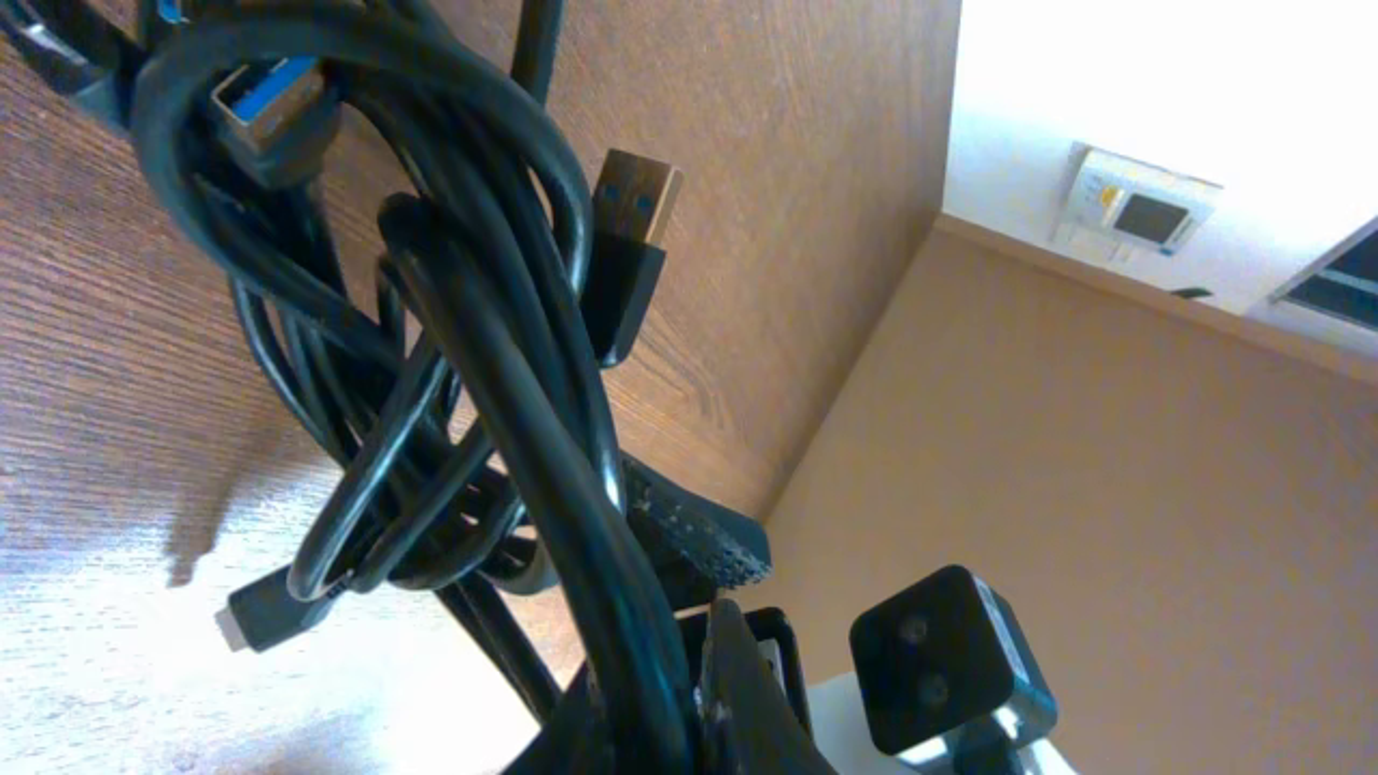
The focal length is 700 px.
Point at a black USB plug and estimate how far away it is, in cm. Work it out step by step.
Position in the image: (265, 616)
Endpoints: (266, 577), (294, 633)
Size in pixels = √((294 - 266)² + (633 - 577)²) = 63 px
Physical size ≈ 2.1 cm
Distance = focal length × physical size / size in pixels = 700 × 2.1 / 63 = 23.3 cm
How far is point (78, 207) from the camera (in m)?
0.148
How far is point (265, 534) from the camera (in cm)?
23.0
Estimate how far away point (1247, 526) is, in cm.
77.0
